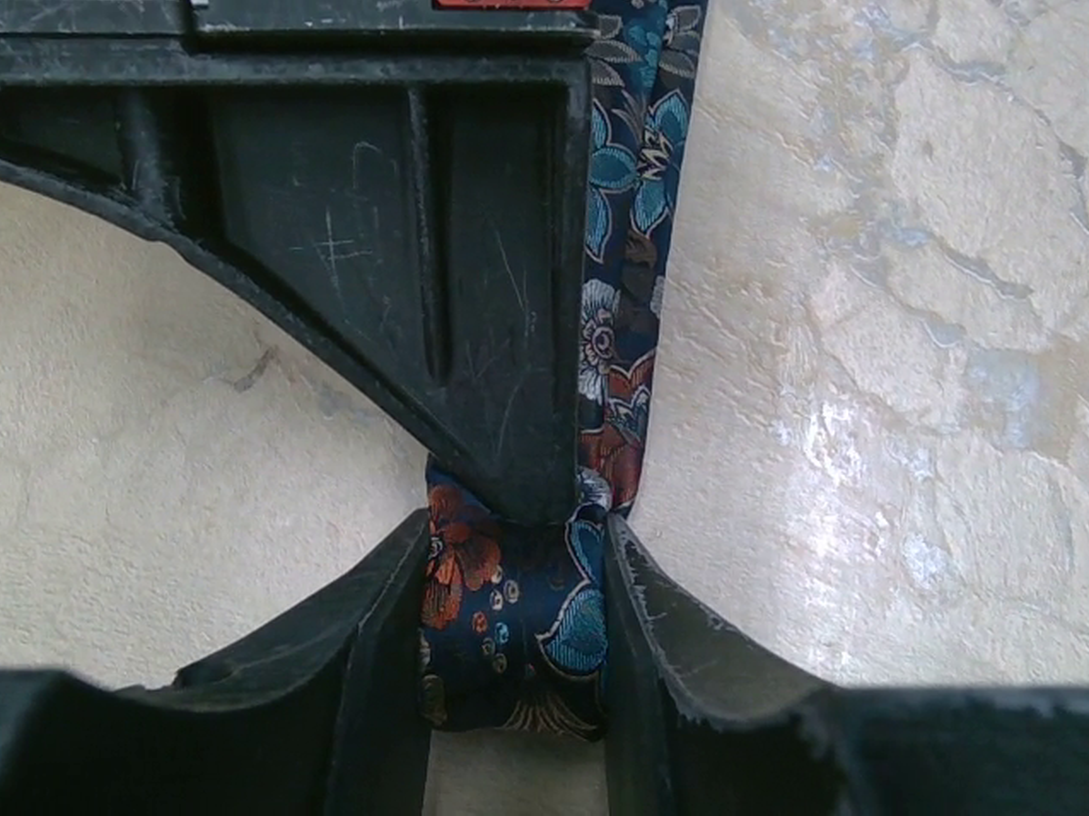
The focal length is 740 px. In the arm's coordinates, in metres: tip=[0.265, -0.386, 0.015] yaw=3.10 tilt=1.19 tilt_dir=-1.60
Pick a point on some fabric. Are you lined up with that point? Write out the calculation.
Fabric: pixel (514, 632)
Spot straight below the gripper: (523, 538)
Offset right in the image: about 0.001 m
Offset up in the image: about -0.020 m
Image right, in the arm's axes = (cos(yaw), sin(yaw)) = (cos(3.10), sin(3.10)) = (-0.999, 0.042)
Image up, in the arm's axes = (-sin(yaw), cos(yaw)) = (-0.042, -0.999)
Move = offset right * image right + offset up * image up = 0.001 * (-0.999, 0.042) + (-0.020) * (-0.042, -0.999) = (0.000, 0.020) m
Goal = tip + move = (0.265, -0.386) + (0.000, 0.020) = (0.265, -0.366) m
Length of the move = sqrt(0.000^2 + 0.020^2) = 0.02000 m
Lined up (within 0.02 m)? 0.02000 >= 0.02, so no
